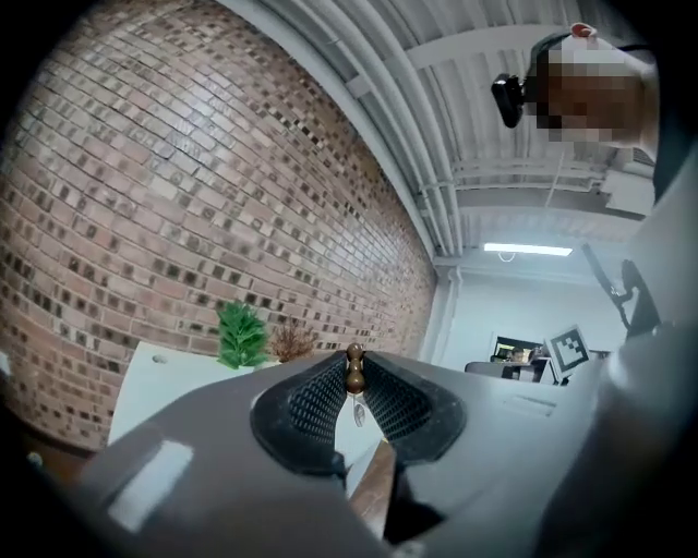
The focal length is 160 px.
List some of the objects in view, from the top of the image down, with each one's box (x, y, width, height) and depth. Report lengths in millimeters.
green plant: [218, 302, 49, 67], 456 mm
brown dried plant: [269, 318, 48, 45], 617 mm

